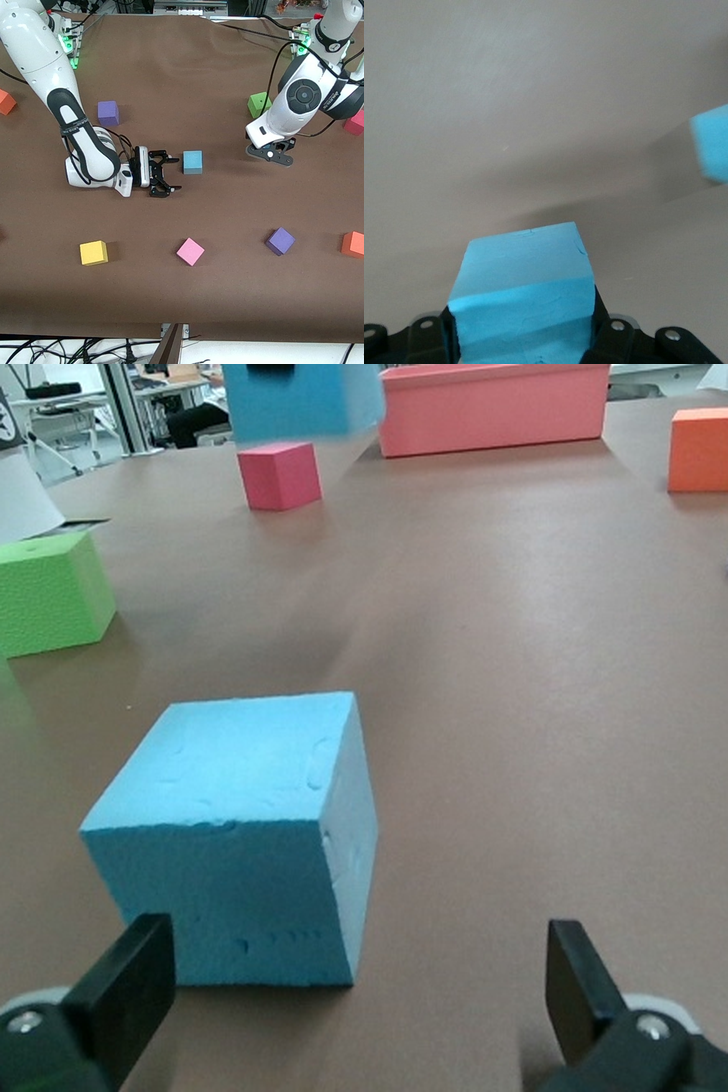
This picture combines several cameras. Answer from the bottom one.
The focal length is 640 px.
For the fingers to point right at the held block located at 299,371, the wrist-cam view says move up.
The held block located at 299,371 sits 12.6 inches from the camera.
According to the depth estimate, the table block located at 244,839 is 5.9 inches from the camera.
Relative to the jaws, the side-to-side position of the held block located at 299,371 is 1.7 inches to the left.
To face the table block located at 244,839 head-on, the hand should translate 1.1 inches to the left and 1.1 inches up.
